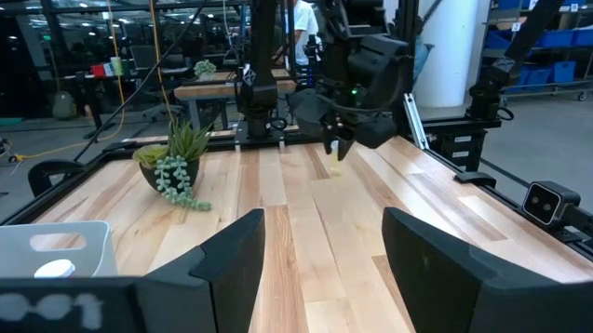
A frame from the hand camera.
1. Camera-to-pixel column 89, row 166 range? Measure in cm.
66 cm
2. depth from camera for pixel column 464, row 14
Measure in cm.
341 cm
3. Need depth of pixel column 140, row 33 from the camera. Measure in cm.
371 cm
